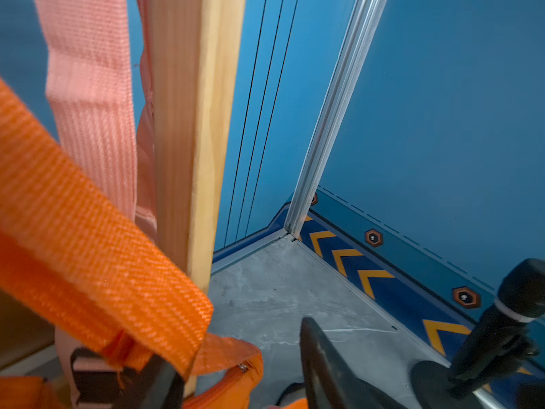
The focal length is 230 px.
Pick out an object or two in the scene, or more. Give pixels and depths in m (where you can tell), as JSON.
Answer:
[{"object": "yellow chevron strip", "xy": [366, 279], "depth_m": 0.663}, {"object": "black microphone", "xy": [532, 287]}, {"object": "stand", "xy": [482, 351], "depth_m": 0.369}]

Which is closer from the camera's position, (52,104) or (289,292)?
(52,104)

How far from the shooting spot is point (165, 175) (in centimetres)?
10.5

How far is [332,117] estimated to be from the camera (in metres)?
0.590

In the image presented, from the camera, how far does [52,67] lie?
7.0 cm

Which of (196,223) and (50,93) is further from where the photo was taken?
(196,223)

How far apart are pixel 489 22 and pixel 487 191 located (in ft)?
0.859

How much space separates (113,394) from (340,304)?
48.4cm

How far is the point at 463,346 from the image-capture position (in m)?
0.397

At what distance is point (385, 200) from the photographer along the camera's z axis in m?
0.583

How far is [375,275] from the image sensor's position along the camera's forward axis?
0.642 meters

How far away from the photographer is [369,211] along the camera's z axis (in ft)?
2.007

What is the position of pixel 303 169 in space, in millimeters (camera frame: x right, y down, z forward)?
(85, -95, 673)

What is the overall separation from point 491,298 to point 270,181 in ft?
1.610

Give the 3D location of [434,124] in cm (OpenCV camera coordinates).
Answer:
(31.5, -14.8, 48.7)

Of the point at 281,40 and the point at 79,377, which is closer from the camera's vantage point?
the point at 79,377

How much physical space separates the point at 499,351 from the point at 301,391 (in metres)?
0.283

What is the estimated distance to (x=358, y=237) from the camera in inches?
25.52
